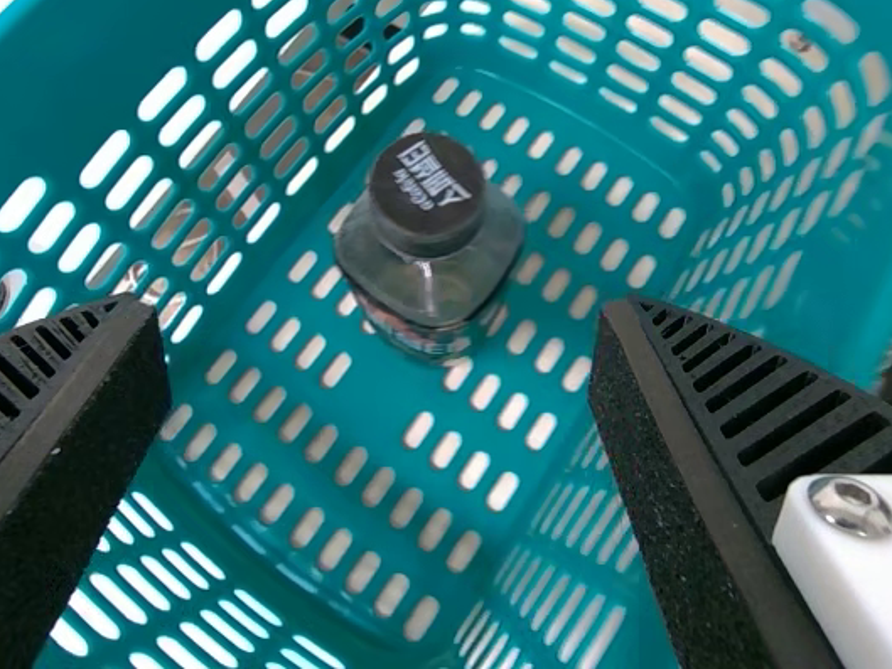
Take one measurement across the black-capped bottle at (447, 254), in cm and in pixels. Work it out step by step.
True span ~ 6.4 cm
Opposite edges: (353, 207), (503, 282)
Span in pixels = sqrt((503 - 353)**2 + (282 - 207)**2) = 168 px
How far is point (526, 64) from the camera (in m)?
0.404
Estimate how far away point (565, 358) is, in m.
0.364
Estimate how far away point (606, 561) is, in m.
0.217
